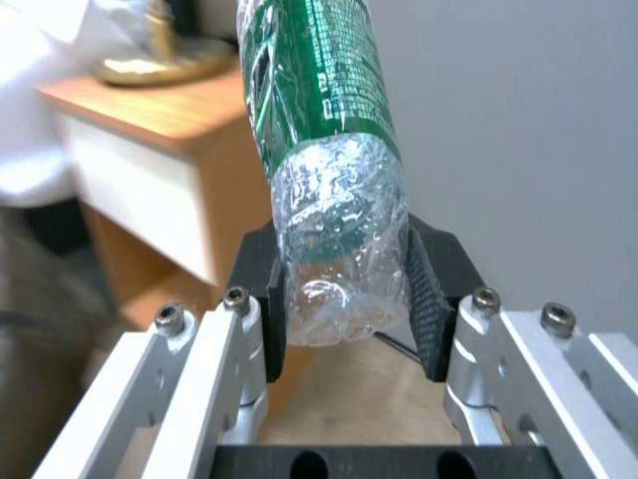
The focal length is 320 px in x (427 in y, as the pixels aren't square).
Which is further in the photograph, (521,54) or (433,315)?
(521,54)

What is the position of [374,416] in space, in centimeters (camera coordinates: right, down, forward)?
(9.2, 22.5, 54.6)

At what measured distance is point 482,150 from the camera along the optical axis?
442 millimetres

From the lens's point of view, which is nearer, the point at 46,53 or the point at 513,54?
the point at 513,54

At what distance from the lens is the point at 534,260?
1.466 ft

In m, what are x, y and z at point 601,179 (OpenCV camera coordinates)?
(0.329, -0.052, 0.375)

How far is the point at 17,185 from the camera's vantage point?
1.687ft

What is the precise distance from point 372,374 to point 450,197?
0.28 m

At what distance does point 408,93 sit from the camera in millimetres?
479

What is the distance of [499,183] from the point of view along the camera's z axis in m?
0.44

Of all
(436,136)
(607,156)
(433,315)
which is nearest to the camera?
(433,315)

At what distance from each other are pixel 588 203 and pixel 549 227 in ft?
0.15

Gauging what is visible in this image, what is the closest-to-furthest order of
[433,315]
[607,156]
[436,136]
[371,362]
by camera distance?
[433,315] → [607,156] → [436,136] → [371,362]

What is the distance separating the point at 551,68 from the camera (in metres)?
0.37

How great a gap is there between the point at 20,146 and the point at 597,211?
824mm

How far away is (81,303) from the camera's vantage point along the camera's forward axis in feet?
2.25

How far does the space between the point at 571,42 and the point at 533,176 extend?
120mm

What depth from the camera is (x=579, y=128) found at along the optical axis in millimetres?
371

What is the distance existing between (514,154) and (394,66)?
190 millimetres

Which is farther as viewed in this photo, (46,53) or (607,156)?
(46,53)

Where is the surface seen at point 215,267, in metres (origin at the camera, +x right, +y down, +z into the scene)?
(-0.124, 0.025, 0.383)

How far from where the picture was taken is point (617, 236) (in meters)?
0.38

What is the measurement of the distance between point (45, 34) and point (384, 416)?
0.71 metres
